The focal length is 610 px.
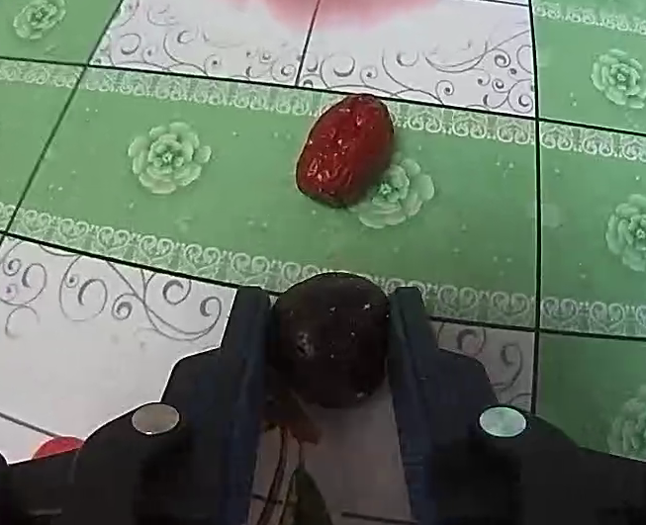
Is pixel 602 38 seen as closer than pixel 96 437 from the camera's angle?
No

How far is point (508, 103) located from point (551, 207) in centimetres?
3.4

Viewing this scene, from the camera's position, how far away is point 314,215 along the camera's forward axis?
14.7cm

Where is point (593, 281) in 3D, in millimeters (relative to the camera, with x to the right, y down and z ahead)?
(64, 6, 135)

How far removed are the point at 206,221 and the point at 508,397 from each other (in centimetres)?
8.2

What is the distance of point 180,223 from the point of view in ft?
0.482

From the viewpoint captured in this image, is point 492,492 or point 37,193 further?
point 37,193

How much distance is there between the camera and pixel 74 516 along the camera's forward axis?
6.4 cm

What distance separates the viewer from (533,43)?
0.167 meters

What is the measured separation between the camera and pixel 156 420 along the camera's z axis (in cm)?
8.2

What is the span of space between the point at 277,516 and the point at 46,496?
0.180ft

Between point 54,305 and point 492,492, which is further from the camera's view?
point 54,305

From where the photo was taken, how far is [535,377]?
12.7 cm

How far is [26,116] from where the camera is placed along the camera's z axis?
6.47 inches

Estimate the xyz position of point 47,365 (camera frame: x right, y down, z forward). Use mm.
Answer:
(-64, 26, 132)

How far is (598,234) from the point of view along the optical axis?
0.460 ft

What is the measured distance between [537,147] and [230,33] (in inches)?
3.82
